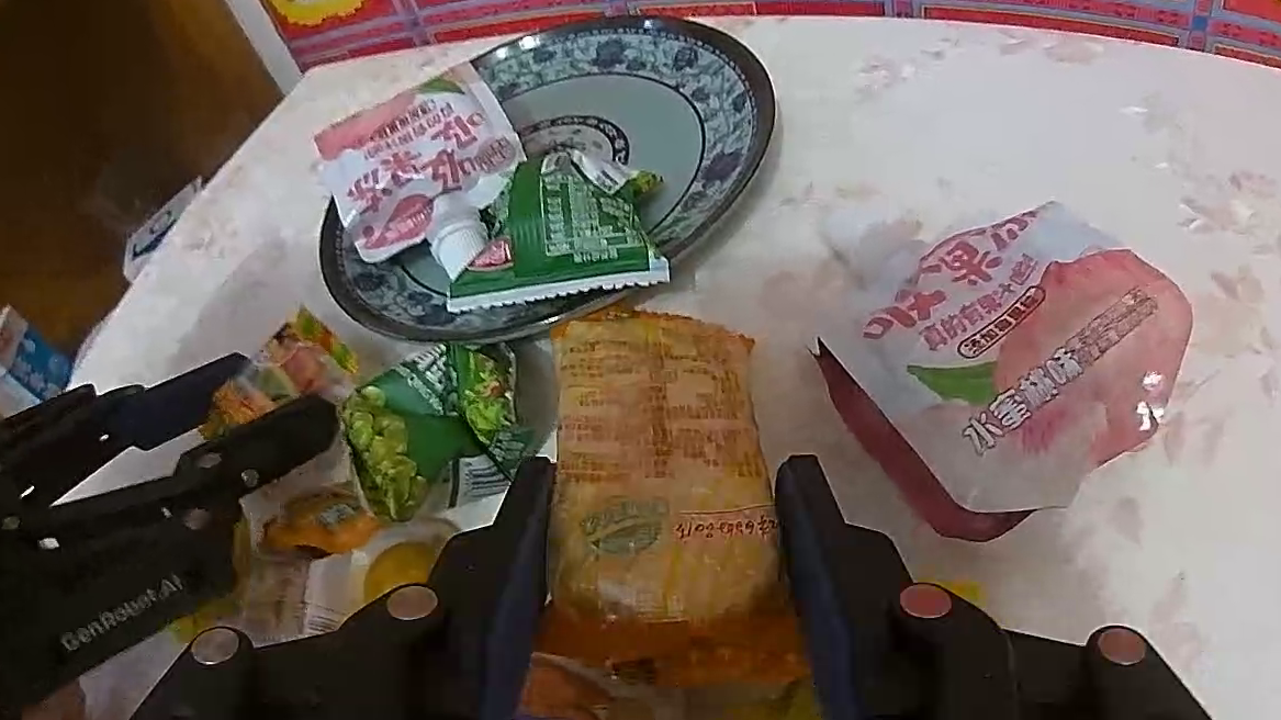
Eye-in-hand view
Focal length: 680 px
Between the green packet located at (571,234) and the orange-yellow snack bag, the one more in the foreground is the orange-yellow snack bag.
The orange-yellow snack bag has a width of 0.037 metres.
The camera is separated from the patterned plate by 0.252 metres.
